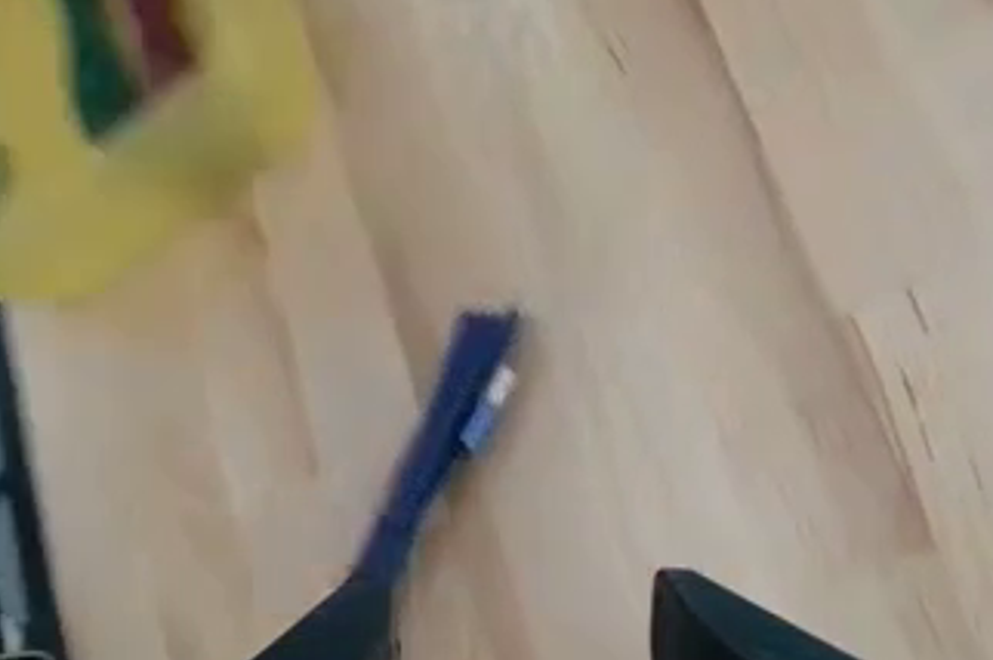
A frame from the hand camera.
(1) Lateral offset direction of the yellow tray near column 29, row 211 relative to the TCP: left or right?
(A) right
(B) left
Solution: B
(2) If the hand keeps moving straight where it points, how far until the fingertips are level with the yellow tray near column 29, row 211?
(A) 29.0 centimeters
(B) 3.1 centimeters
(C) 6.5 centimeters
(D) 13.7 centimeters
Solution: A
